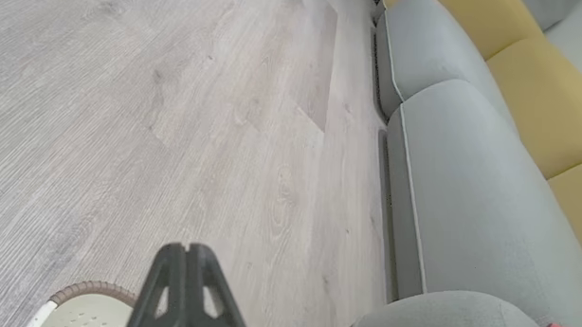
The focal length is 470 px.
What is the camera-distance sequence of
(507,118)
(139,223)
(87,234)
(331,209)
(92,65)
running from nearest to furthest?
(87,234)
(139,223)
(92,65)
(331,209)
(507,118)

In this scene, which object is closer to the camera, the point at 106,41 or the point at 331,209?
the point at 106,41

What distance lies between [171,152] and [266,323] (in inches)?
14.13

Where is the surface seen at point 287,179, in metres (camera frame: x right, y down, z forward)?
(-0.012, 0.039, 1.151)

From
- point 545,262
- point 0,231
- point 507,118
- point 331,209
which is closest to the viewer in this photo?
point 0,231

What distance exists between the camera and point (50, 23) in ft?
2.546

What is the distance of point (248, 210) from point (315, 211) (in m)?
0.265

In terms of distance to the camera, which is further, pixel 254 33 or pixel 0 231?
pixel 254 33

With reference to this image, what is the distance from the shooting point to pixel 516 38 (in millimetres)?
2976

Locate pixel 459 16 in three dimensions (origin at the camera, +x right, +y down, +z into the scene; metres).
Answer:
(0.942, -0.841, 2.958)

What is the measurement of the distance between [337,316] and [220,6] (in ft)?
3.088

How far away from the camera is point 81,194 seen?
63.2 cm

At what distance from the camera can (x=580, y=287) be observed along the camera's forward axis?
3.759 ft

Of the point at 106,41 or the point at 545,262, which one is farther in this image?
the point at 545,262

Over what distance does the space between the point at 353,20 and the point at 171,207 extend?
2158 mm

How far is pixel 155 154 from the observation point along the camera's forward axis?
2.672 feet

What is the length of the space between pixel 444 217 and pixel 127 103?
2.819ft

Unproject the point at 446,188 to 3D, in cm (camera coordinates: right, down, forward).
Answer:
(41.6, 7.0, 137.0)

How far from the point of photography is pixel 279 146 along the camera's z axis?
47.80 inches

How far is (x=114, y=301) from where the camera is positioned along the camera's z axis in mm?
418

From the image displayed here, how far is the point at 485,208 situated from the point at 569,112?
4.129 feet

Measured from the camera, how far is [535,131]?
2262 mm

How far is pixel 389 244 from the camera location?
1414 mm
